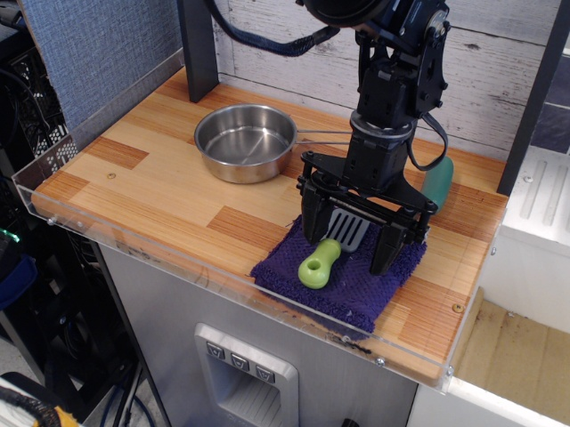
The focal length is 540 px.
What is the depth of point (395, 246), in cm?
36.5
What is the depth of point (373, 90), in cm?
32.8
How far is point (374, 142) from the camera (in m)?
0.342
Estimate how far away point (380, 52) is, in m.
0.343
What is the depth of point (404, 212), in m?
0.364
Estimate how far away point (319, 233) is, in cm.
41.3
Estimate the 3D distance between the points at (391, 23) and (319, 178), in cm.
13.5
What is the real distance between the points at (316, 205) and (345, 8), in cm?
17.3
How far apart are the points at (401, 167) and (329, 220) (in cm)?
7.2
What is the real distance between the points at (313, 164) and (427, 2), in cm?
13.7
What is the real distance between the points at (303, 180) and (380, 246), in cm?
7.5
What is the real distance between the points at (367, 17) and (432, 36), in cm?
6.9
